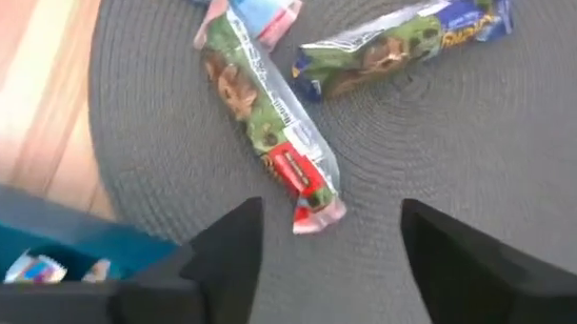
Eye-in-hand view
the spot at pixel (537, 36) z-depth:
8.1 in
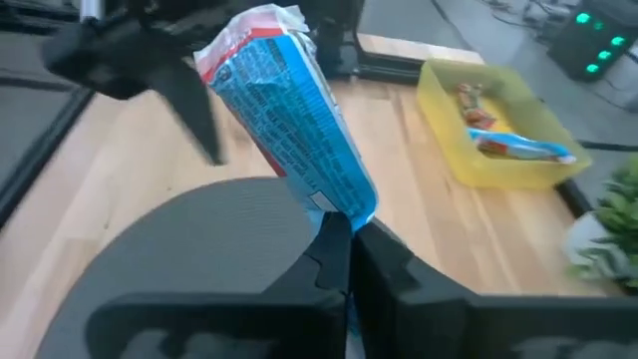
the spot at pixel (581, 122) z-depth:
92.8 in
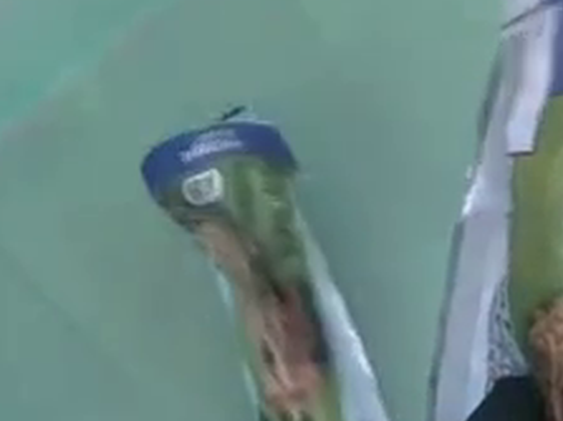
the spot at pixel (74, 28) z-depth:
8.3 in
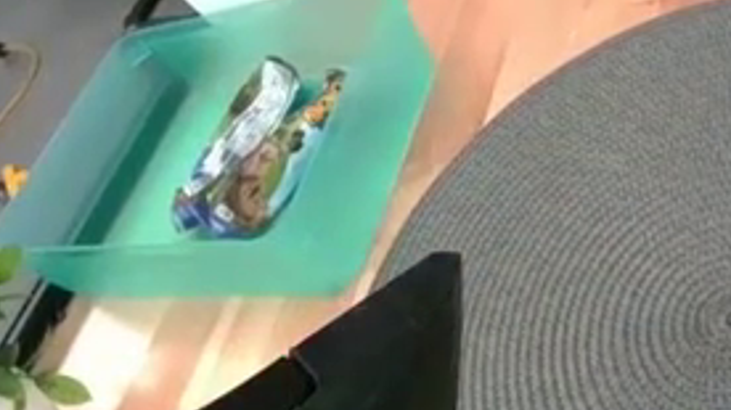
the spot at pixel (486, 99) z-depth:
19.3 in
